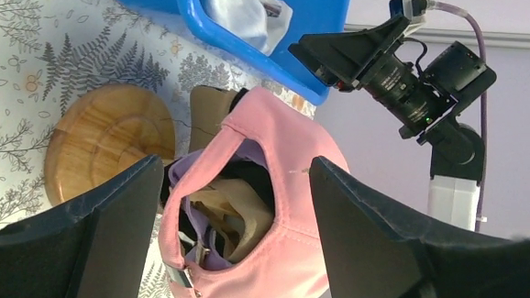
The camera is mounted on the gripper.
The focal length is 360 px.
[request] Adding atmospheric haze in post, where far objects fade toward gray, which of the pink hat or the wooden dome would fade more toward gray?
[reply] The wooden dome.
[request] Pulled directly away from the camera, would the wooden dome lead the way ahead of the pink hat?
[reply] Yes.
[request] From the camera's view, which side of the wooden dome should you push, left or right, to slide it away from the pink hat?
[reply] Right.
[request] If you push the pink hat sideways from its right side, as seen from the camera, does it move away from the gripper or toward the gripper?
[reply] Toward the gripper.
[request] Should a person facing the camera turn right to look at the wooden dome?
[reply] Yes.
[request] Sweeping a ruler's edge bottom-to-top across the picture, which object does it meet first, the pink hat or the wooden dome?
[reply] The pink hat.
